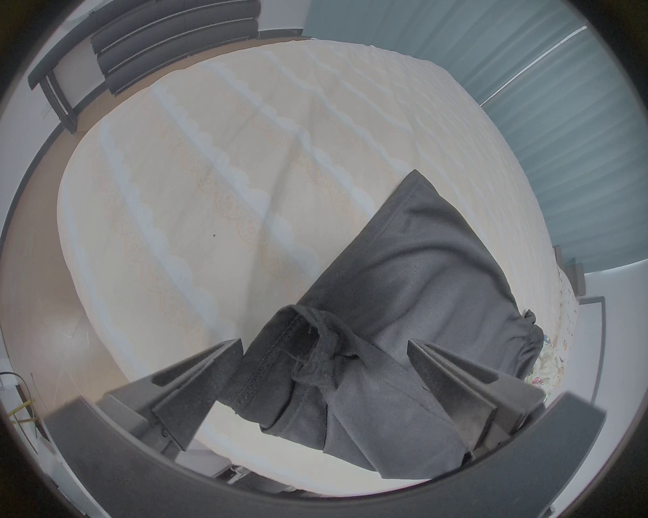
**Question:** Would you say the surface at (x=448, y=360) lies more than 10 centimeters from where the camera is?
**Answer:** No

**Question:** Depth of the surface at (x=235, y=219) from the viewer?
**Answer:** Approx. 11.9 centimeters

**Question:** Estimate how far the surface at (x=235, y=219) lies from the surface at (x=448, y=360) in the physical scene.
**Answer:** Approx. 15.3 centimeters

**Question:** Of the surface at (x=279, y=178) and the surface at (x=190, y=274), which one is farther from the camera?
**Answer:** The surface at (x=279, y=178)

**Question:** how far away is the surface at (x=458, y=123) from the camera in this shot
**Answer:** Approx. 29.2 centimeters

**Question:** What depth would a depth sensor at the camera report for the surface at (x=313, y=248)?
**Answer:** Approx. 13.3 centimeters

